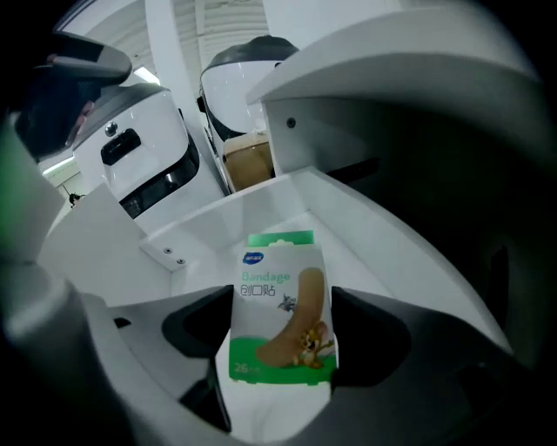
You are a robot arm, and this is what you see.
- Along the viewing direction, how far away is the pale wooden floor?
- Pale wooden floor not visible.
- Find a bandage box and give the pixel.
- (281, 309)
